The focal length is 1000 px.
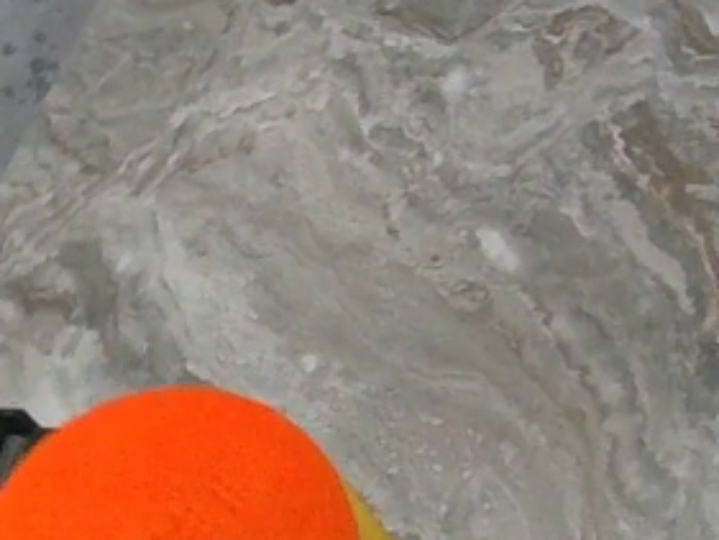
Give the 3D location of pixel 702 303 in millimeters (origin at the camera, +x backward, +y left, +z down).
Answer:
(-430, -144, 15)

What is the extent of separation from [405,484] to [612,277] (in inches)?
5.25

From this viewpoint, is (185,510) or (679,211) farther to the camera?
(679,211)

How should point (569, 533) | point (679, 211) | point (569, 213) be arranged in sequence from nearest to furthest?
point (569, 533)
point (679, 211)
point (569, 213)

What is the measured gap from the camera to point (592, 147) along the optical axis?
1.619 ft

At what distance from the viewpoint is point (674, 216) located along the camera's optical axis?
455 mm

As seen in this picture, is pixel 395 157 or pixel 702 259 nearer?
pixel 702 259

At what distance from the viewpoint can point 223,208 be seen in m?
0.61

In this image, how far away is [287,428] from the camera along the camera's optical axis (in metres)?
0.13

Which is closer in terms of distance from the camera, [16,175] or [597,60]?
[597,60]

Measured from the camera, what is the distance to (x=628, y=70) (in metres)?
0.50

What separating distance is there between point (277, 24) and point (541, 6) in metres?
0.19

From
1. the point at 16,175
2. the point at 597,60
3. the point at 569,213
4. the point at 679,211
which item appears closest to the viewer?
the point at 679,211

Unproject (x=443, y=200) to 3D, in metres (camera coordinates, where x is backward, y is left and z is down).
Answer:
(-0.526, -0.043, -0.035)

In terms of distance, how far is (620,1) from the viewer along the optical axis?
524mm

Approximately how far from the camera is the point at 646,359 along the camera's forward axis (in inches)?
16.99

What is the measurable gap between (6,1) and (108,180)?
0.749ft

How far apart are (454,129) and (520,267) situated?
99 millimetres

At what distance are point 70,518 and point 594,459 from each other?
0.33 metres

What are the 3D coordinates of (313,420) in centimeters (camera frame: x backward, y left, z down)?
(-50.7, 2.4, 7.8)

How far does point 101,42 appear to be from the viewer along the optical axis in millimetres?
767

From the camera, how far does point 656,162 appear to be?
18.57 inches

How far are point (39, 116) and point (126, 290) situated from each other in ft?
0.72
